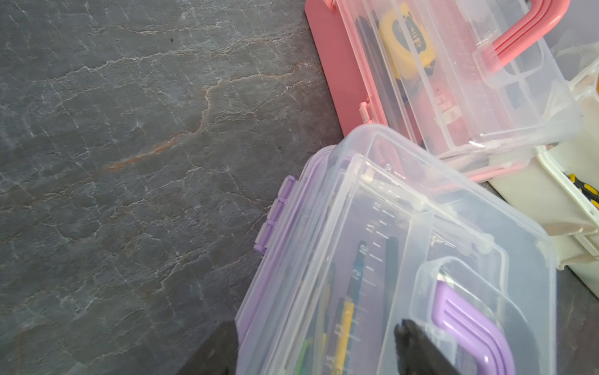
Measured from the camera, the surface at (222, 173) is 227 millimetres away.
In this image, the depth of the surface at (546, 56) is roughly 193 millimetres.
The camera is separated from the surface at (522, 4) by 179 millimetres.
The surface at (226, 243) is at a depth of 210 millimetres.
